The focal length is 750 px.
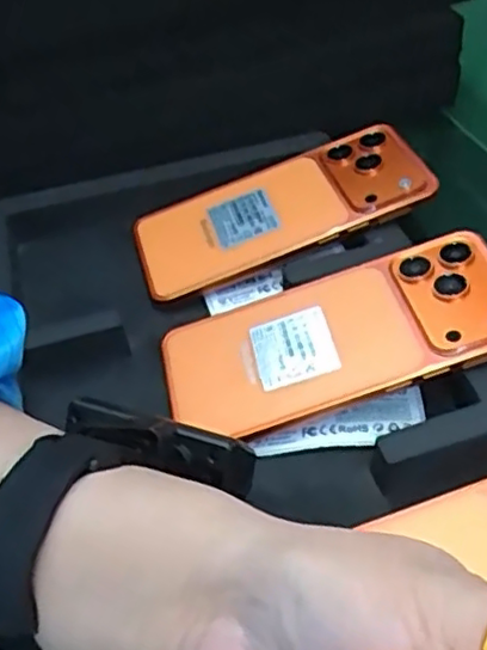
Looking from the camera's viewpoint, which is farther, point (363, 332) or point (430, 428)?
point (363, 332)

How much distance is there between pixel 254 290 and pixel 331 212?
2.39 inches

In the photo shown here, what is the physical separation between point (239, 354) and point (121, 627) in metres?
0.167

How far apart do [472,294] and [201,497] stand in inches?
6.95

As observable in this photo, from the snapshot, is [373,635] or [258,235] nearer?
[373,635]

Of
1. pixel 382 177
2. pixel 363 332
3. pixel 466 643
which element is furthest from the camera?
pixel 382 177

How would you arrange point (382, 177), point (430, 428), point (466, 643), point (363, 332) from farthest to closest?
1. point (382, 177)
2. point (363, 332)
3. point (430, 428)
4. point (466, 643)

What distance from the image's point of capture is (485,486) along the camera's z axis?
0.892 feet

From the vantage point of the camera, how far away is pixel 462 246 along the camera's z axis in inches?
13.99

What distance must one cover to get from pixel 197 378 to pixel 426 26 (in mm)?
318

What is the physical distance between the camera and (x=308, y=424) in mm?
328

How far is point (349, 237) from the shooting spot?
0.399 metres

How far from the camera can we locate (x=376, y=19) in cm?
52.2

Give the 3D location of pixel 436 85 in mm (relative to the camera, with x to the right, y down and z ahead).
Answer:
(139, -172, 530)

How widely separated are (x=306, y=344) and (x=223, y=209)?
12.3 cm

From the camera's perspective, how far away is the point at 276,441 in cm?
32.8

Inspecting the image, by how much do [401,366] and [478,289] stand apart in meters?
0.054

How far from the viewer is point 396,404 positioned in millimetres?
336

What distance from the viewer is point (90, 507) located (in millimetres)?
217

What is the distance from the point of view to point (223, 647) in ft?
0.598

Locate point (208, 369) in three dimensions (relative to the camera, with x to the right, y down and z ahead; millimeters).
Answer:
(-16, 21, 349)

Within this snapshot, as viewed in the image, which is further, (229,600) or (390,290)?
(390,290)

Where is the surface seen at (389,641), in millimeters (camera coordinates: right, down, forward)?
(31, 66, 157)
